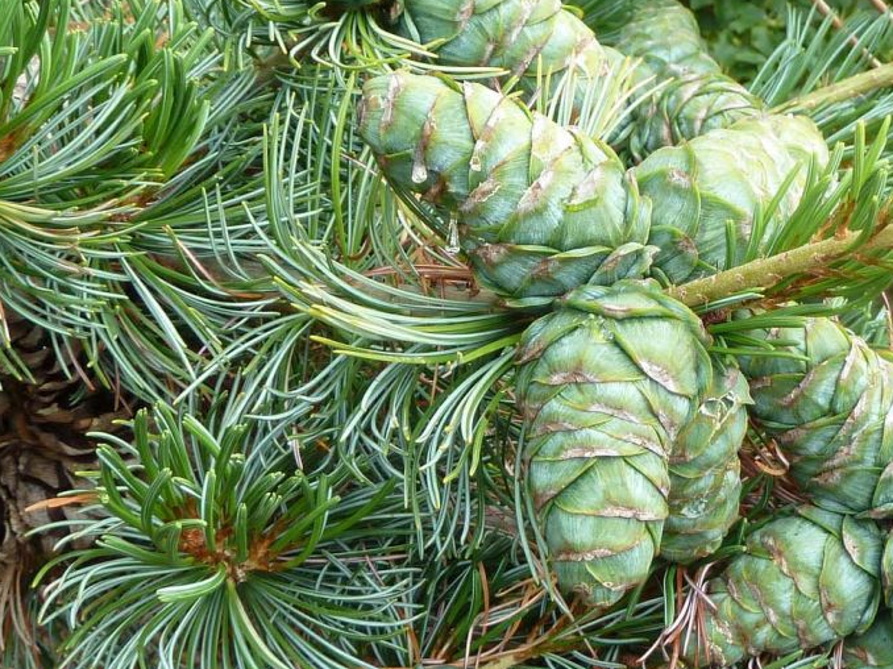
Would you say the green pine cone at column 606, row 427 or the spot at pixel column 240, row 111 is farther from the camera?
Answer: The spot at pixel column 240, row 111 is more distant.
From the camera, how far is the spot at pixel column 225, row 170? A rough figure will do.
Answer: It's about 20 inches away.
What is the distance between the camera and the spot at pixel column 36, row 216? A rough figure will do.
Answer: Maybe 18 inches.
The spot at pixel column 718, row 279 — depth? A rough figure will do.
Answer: Around 16 inches.
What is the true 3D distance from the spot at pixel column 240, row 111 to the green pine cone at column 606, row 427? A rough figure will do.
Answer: About 6 inches.
